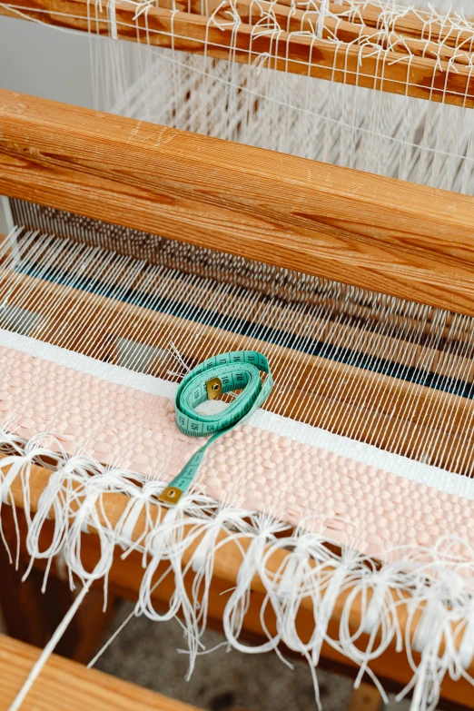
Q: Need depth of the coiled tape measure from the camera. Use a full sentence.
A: The coiled tape measure appears at a camera distance of 37.7 inches.
